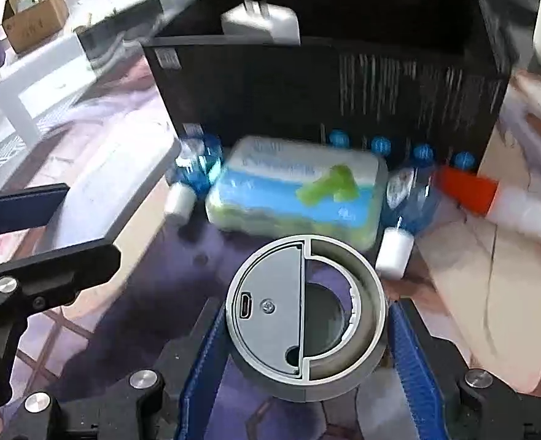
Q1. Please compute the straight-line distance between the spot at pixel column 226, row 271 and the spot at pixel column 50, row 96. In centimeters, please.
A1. 30 cm

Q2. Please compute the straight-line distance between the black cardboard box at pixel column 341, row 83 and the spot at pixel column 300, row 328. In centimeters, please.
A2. 10 cm

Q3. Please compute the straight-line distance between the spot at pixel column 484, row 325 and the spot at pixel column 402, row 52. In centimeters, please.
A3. 12 cm

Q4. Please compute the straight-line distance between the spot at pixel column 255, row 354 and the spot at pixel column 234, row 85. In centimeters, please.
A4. 12 cm

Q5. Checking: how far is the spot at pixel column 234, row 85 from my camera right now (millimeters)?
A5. 175 mm

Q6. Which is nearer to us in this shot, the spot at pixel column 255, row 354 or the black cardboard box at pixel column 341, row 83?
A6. The spot at pixel column 255, row 354

